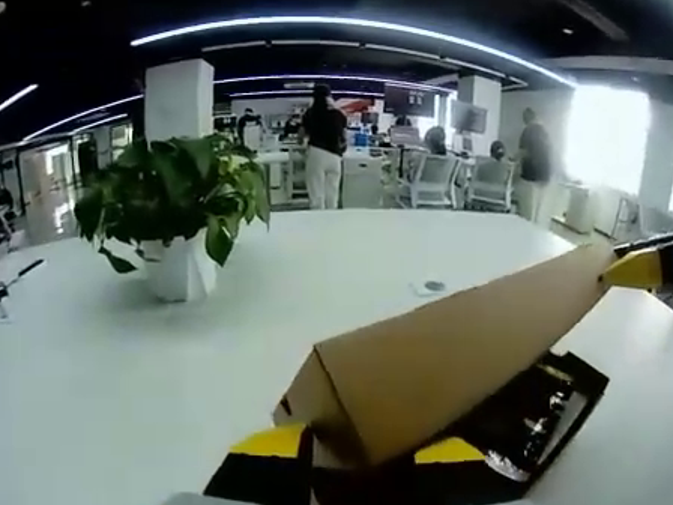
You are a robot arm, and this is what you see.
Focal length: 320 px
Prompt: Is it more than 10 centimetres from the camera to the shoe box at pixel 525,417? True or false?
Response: true

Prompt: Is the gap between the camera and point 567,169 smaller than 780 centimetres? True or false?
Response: true

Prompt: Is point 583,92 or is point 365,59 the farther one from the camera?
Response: Point 365,59 is more distant.

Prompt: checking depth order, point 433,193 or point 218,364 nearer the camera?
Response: Point 218,364 sits closer.

